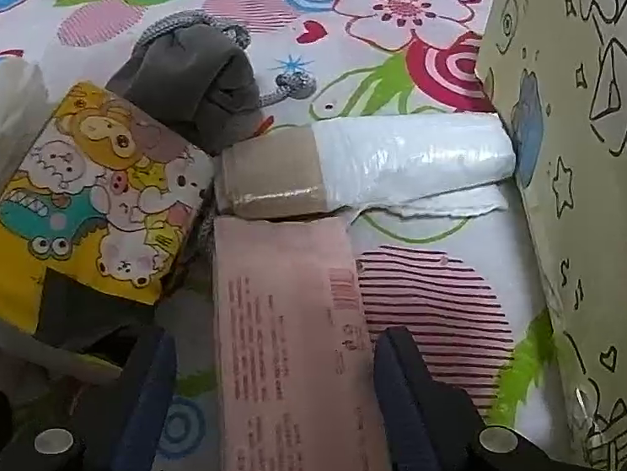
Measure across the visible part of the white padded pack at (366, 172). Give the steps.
Actual size ≈ 2.8 cm
Edges: (366, 116), (366, 207)
Apparent size = 207 - 116 = 91 px
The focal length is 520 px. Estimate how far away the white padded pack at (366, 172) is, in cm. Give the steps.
Depth = focal length × actual size / apparent size = 520 × 2.8 / 91 = 16.0 cm
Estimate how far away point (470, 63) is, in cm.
20.4
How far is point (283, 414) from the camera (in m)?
0.11
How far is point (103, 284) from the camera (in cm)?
12.2
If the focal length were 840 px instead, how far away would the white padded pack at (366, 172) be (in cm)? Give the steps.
Depth = focal length × actual size / apparent size = 840 × 2.8 / 91 = 25.8 cm
